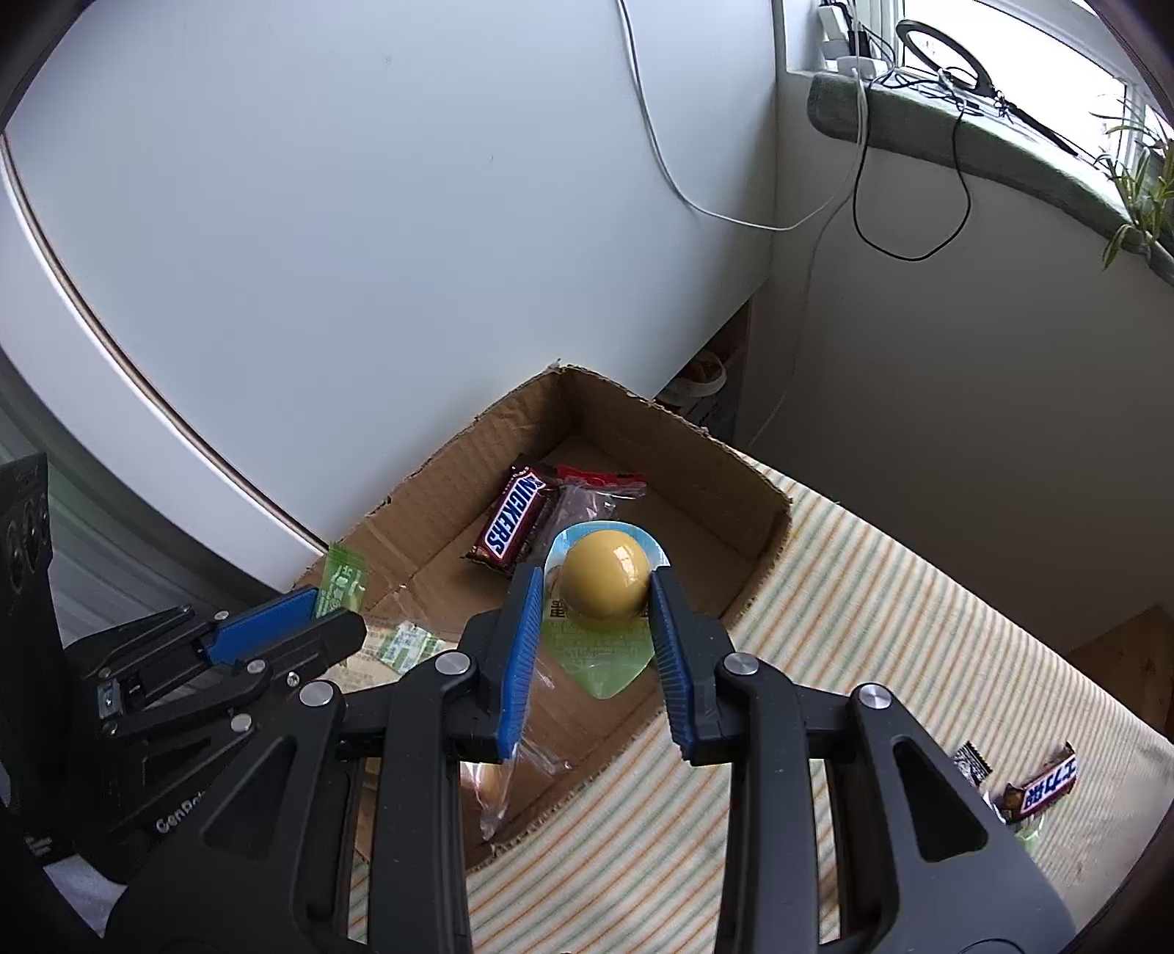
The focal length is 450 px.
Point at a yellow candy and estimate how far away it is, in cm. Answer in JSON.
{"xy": [605, 568], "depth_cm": 10.7}
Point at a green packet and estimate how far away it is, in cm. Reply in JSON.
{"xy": [344, 577], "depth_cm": 15.3}
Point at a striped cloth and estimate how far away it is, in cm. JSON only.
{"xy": [621, 836], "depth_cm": 16.4}
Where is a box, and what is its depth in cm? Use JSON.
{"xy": [719, 521], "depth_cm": 23.8}
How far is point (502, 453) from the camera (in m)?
0.270
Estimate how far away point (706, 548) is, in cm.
24.3
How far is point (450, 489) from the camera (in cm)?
25.3
